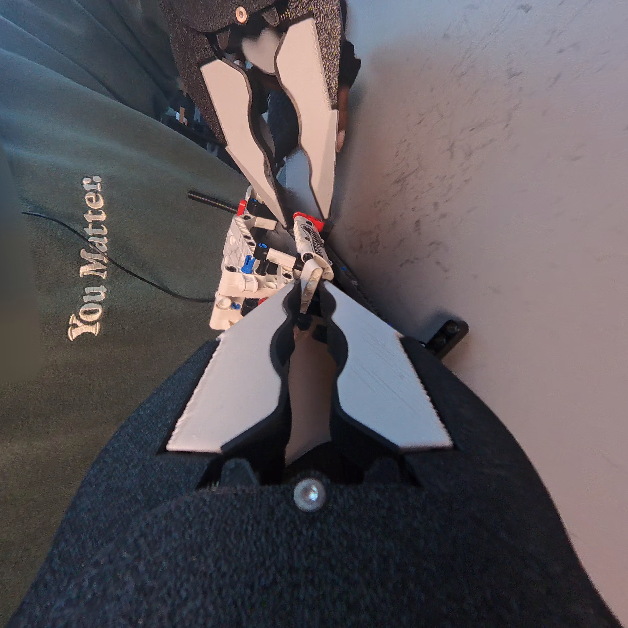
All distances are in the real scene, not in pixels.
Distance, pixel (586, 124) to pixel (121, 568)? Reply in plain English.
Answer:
Taking depth into account, pixel (586, 124) and pixel (121, 568) are 0.173 m apart.
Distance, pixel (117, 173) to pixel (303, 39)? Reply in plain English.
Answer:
Taking depth into account, pixel (117, 173) and pixel (303, 39) are 0.165 m apart.
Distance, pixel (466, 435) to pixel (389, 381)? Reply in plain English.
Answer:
Taking depth into account, pixel (466, 435) and pixel (389, 381) are 0.022 m apart.
